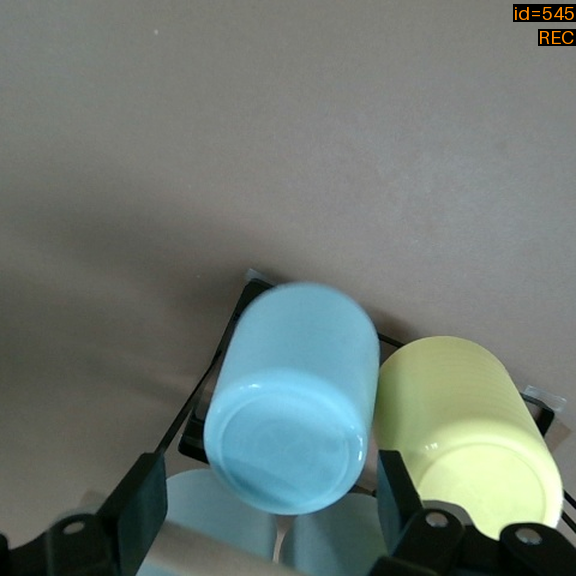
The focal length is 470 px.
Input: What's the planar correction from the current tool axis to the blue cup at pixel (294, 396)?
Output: Right by 0.8 cm, up by 2.6 cm
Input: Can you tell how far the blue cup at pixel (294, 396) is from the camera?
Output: 16.2 cm
